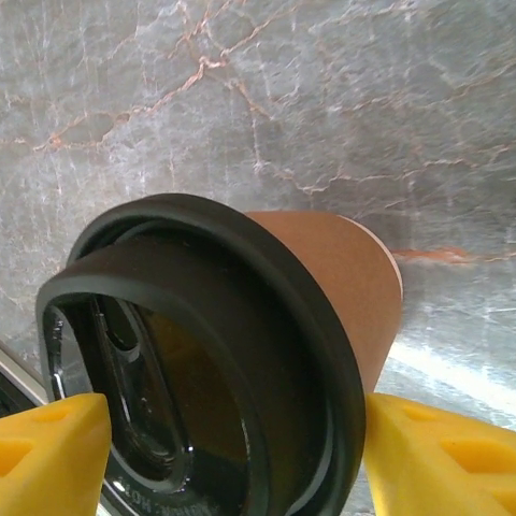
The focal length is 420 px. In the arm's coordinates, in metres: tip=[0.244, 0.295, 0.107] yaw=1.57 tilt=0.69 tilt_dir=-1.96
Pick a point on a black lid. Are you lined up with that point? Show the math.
Black lid: at (209, 356)
Where the gripper would land, going straight down: (235, 412)
Error right in the image ≈ 0.004 m
Error up in the image ≈ 0.019 m
Image right, in the arm's axes = (cos(yaw), sin(yaw)) = (cos(1.57), sin(1.57)) = (0.001, 1.000)
Image up, in the arm's axes = (-sin(yaw), cos(yaw)) = (-1.000, 0.001)
Move = error right * image right + error up * image up = 0.004 * (0.001, 1.000) + 0.019 * (-1.000, 0.001) = (-0.019, 0.004) m
New position = tip + move = (0.244, 0.295) + (-0.019, 0.004) = (0.225, 0.299) m
Length of the move = sqrt((-0.019)^2 + 0.004^2) = 0.019 m
Lined up (within 0.02 m)? 0.019 < 0.02, so yes
